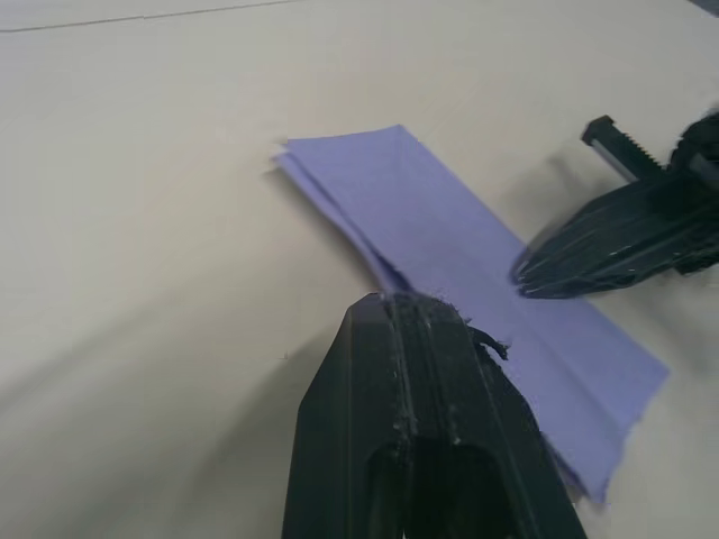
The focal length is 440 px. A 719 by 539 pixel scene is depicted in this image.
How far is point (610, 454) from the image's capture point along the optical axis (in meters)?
0.123

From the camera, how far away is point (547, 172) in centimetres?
20.3

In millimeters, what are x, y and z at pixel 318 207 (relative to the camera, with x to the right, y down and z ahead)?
(-13, -19, 140)

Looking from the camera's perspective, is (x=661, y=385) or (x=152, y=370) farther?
(x=661, y=385)

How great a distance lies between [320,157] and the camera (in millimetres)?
154

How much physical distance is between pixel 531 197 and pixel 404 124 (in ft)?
0.206

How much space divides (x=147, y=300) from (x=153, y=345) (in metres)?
0.013

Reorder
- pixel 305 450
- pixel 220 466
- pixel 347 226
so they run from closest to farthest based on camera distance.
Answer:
pixel 305 450 → pixel 220 466 → pixel 347 226

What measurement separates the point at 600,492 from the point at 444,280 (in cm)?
7.1

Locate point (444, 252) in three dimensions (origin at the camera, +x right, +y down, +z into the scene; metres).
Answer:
(0.028, -0.006, 0.149)

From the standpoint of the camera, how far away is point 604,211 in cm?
15.8

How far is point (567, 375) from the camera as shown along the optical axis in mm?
137

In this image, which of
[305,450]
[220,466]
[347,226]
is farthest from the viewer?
[347,226]

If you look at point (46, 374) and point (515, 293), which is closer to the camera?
point (46, 374)

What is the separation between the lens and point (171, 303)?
0.114 metres

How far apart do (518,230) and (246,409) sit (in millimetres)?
121

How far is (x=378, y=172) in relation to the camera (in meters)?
0.161

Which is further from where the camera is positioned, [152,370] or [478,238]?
[478,238]

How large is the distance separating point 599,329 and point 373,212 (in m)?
0.090

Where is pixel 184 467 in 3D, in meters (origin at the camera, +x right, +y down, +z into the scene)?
(-0.037, 0.042, 0.093)

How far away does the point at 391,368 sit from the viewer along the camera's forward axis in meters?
0.065

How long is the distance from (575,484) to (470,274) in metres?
0.067

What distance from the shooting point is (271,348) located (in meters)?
0.113
